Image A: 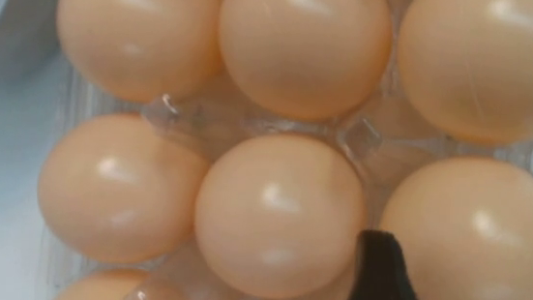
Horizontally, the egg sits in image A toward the left.
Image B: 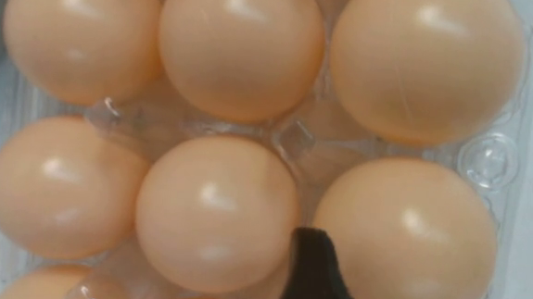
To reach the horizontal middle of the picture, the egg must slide right.
